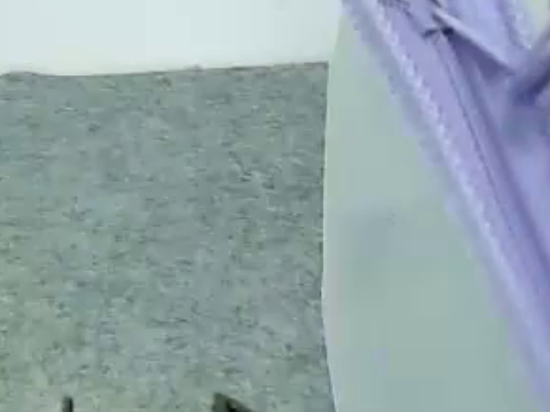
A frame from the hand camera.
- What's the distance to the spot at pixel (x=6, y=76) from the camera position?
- 51.6 centimeters.
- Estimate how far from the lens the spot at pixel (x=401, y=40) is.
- 16.3 centimeters.
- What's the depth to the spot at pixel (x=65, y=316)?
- 38.4 centimeters.
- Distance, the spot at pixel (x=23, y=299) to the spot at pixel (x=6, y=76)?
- 18.3 centimeters.
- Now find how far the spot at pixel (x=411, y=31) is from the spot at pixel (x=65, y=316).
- 26.3 centimeters.
